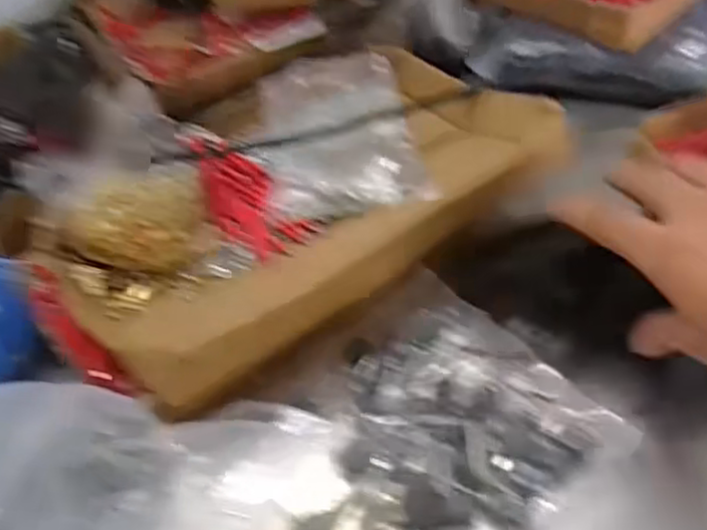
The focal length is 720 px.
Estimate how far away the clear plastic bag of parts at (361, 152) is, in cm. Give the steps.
Edge pixels: (301, 60), (357, 215)
Actual size ≈ 12.2 cm
Size in the image = √((357 - 301)² + (215 - 60)²) = 165 px
Depth = focal length × actual size / size in the image = 720 × 12.2 / 165 = 53.2 cm
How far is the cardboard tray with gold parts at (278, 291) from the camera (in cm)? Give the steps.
Edge pixels: (116, 361), (559, 103)
Actual size ≈ 35.7 cm
Size in the image = √((559 - 116)² + (361 - 103)²) = 513 px
Depth = focal length × actual size / size in the image = 720 × 35.7 / 513 = 50.1 cm
